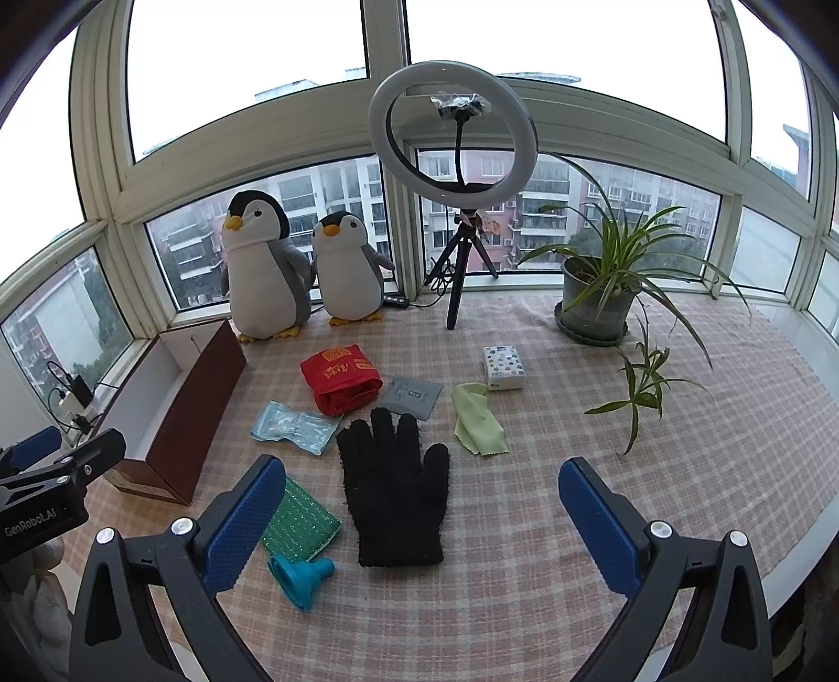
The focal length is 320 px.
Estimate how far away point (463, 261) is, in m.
0.549
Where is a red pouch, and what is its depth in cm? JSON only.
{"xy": [341, 383], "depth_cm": 43.9}
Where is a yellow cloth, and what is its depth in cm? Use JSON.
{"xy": [477, 420], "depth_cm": 40.7}
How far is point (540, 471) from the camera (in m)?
0.356
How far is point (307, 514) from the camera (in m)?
0.314
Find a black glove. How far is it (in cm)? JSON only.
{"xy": [396, 488], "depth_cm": 33.1}
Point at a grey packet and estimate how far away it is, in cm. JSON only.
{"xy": [412, 396], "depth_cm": 46.1}
